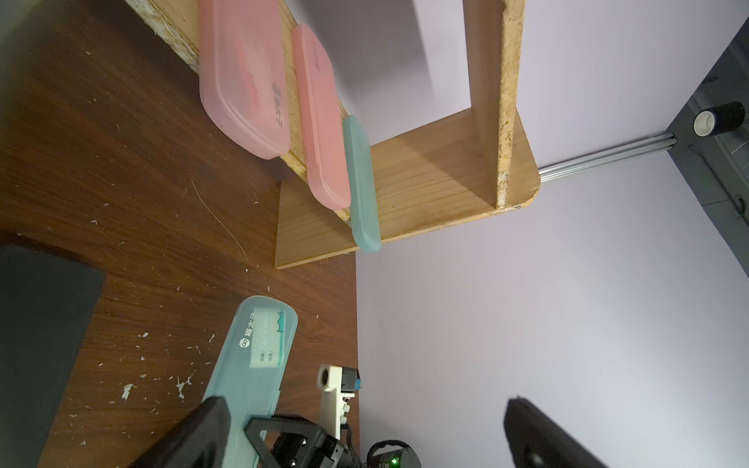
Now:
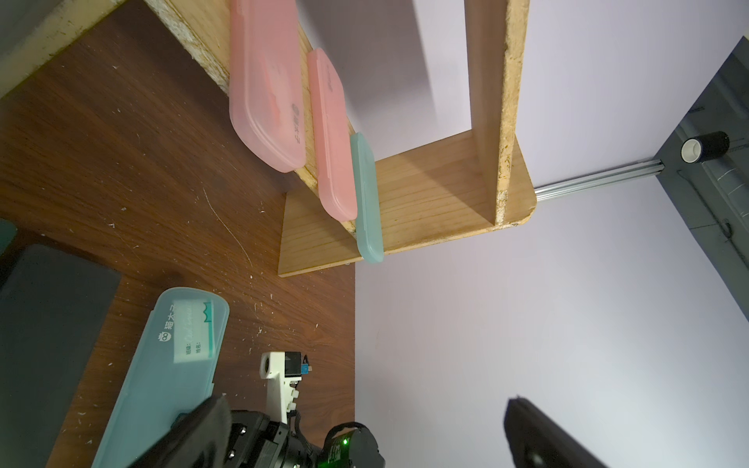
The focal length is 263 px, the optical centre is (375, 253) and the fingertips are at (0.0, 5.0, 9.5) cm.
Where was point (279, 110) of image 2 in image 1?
[256, 91]
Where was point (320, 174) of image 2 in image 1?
[308, 161]
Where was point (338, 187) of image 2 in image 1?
[328, 173]
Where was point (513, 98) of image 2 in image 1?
[513, 67]
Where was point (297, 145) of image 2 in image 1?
[279, 129]
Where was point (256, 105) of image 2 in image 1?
[229, 86]
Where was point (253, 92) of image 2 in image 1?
[225, 71]
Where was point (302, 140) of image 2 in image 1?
[286, 124]
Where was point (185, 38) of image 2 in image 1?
[144, 10]
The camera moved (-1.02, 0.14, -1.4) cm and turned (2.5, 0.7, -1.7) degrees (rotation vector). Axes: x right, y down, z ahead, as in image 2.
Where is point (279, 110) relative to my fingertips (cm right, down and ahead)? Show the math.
Match in image 1: (256, 91)
Lens distortion: small
Without the rotation = (256, 91) rotated by (-2.5, -0.7, 1.7) degrees = (260, 102)
Parallax in x = 260 - 279 = -19 px
Pixels from centre = 260 - 375 = -115 px
Depth = (focal length × move right - pixels from centre × move ahead) / parallax = (263 × (-1.02) - (-115) × (-1.4)) / (-19) = (-268.26 - 161) / (-19) = -429.26 / (-19) = 22.6 cm
Right of the camera ≈ -8.3 cm
Down from the camera ≈ -11.6 cm
Offset = (right, down, depth) - fingertips = (-8.3, -11.6, 22.6) - (0.0, 5.0, 9.5) = (-8.3, -16.6, 13.1) cm
Between the fingers? no
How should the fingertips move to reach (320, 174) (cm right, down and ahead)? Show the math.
Match in image 1: (308, 161)
Lens distortion: small
Without the rotation = (308, 161) rotated by (-2.5, -0.7, 1.7) degrees = (308, 171)
Parallax in x = 308 - 320 = -12 px
Pixels from centre = 308 - 375 = -67 px
Depth = (focal length × move right - pixels from centre × move ahead) / parallax = (263 × (-1.02) - (-67) × (-1.4)) / (-12) = (-268.26 - 93.8) / (-12) = -362.06 / (-12) = 30.2 cm
Right of the camera ≈ -6.3 cm
Down from the camera ≈ -8.5 cm
Offset = (right, down, depth) - fingertips = (-6.3, -8.5, 30.2) - (0.0, 5.0, 9.5) = (-6.3, -13.5, 20.7) cm
Between the fingers? no
